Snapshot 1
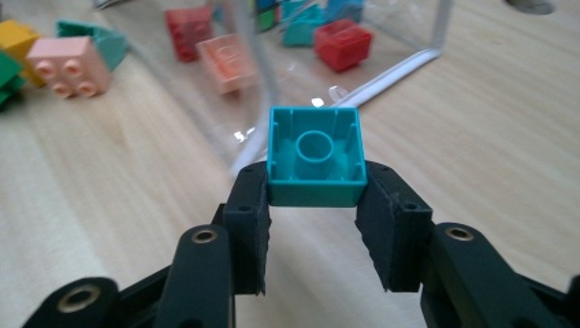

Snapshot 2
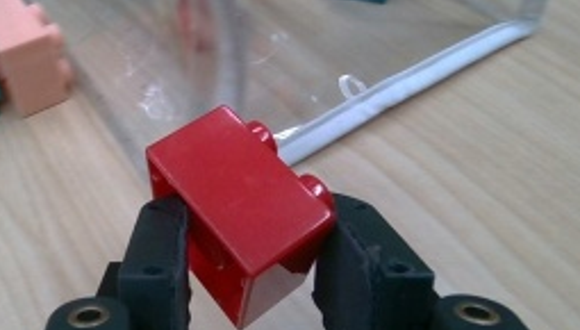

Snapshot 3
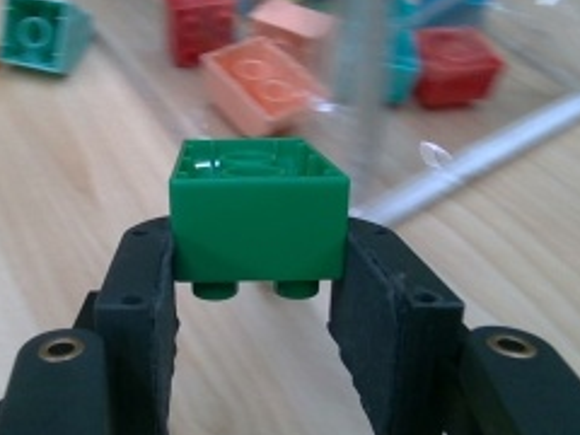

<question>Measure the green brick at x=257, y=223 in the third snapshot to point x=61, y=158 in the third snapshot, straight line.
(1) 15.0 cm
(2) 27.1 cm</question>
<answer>(1) 15.0 cm</answer>
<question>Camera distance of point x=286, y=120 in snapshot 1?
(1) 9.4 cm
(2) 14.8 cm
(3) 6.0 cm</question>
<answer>(1) 9.4 cm</answer>
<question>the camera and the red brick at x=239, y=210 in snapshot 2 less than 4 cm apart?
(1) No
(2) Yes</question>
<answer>(1) No</answer>
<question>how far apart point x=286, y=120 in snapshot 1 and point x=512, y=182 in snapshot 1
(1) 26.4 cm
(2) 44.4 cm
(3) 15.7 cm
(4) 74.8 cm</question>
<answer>(3) 15.7 cm</answer>
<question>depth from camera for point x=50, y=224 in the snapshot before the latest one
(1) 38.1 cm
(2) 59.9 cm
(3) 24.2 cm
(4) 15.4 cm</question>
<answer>(4) 15.4 cm</answer>
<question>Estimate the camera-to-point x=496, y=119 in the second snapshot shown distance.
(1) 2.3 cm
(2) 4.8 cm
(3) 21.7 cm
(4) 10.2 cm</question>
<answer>(3) 21.7 cm</answer>
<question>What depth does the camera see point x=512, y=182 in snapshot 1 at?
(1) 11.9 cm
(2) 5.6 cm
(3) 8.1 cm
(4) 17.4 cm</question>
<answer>(4) 17.4 cm</answer>
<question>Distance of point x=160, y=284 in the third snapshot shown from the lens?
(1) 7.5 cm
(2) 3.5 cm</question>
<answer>(1) 7.5 cm</answer>
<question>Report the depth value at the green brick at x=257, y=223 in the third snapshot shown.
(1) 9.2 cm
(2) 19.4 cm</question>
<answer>(1) 9.2 cm</answer>
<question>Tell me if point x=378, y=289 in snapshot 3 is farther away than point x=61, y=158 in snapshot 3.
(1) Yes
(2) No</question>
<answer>(2) No</answer>
